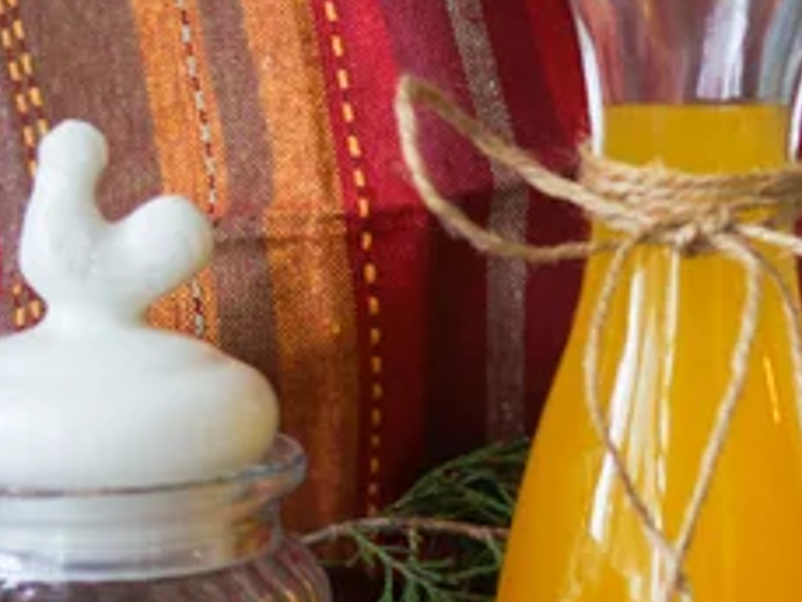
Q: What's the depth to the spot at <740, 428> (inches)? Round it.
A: 30 inches
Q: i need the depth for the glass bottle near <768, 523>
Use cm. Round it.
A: 76 centimeters
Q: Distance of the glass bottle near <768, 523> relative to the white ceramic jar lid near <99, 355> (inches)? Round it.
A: 5 inches
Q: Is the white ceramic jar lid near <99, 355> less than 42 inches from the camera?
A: yes
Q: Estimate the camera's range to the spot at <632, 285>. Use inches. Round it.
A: 30 inches
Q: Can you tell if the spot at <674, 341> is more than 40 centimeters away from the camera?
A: yes
